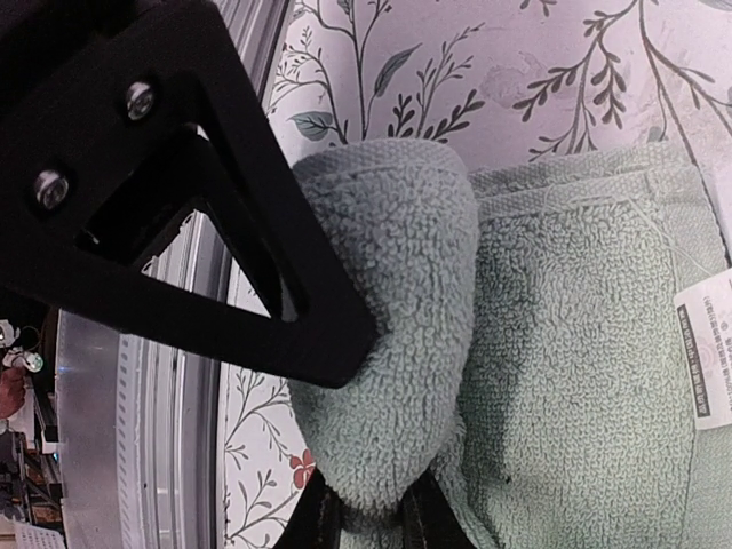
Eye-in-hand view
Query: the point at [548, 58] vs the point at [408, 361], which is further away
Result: The point at [548, 58] is deeper.
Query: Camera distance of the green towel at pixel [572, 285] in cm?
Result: 9.1 cm, roughly.
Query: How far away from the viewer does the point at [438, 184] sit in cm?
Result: 8.1 cm.
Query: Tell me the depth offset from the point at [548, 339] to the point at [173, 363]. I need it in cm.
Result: Roughly 12.3 cm farther from the camera.
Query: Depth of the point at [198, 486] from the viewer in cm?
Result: The depth is 19.5 cm.
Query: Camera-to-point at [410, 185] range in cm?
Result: 7.9 cm or so.
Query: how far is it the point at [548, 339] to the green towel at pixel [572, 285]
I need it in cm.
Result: Close to 1.5 cm.
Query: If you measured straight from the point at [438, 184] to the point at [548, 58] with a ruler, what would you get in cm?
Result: Around 7.1 cm, point to point.
